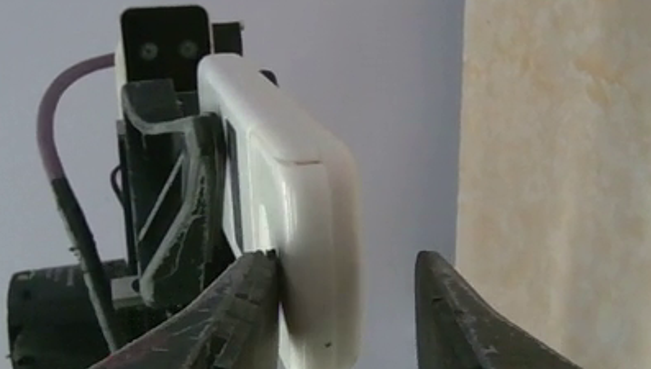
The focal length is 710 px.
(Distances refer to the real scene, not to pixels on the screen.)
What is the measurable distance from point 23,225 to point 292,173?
0.579 metres

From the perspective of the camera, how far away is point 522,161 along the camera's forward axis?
1.846ft

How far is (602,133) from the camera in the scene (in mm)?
461

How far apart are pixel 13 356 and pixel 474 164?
43.5cm

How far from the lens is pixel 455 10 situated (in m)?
0.711

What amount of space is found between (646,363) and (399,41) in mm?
394

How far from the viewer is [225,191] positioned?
0.691 ft

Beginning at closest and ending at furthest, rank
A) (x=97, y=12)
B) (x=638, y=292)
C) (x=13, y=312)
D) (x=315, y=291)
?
(x=315, y=291)
(x=13, y=312)
(x=638, y=292)
(x=97, y=12)

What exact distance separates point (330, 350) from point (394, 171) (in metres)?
0.590

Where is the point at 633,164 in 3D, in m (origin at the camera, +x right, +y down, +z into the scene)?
(0.193, -0.012, 0.432)

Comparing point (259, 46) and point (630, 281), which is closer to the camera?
point (630, 281)

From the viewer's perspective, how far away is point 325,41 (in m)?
0.687

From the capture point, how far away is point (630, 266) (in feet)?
1.448

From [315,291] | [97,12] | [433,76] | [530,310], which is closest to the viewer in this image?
[315,291]

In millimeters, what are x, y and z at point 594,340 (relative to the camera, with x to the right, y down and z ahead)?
(186, 107, 482)

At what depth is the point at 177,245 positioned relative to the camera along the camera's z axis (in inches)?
8.97

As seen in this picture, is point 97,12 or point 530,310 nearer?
point 530,310

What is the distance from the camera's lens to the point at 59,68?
2.076ft

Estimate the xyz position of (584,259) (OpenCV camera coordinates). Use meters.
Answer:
(0.182, 0.053, 0.488)

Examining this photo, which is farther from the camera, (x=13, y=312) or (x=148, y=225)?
(x=13, y=312)

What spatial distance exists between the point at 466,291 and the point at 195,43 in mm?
248

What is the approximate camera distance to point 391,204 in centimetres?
73.7

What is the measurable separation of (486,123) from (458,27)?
5.60 inches
